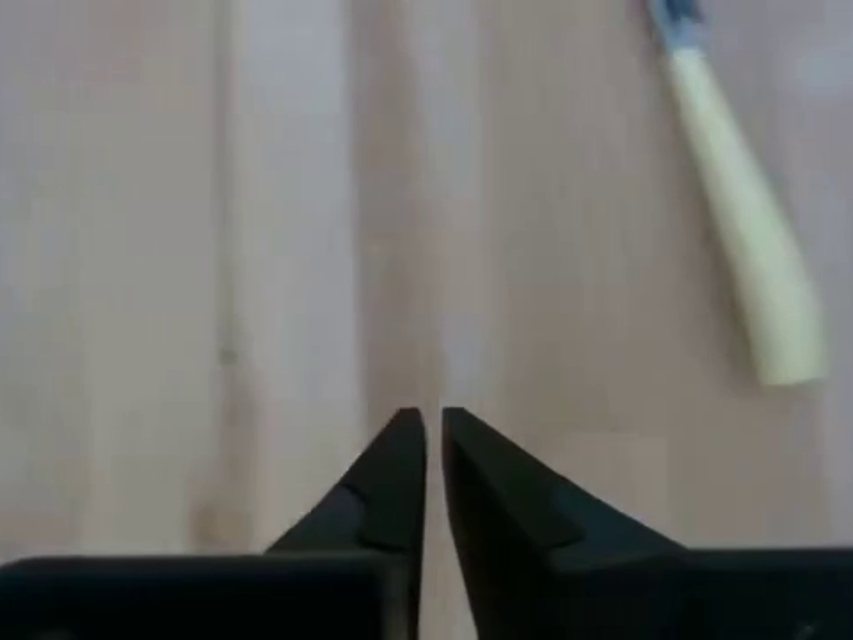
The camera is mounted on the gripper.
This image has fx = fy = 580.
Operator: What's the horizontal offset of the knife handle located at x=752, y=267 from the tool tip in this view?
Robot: About 109 millimetres to the right, I think.
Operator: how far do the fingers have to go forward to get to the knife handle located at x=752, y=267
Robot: 79 millimetres forward.
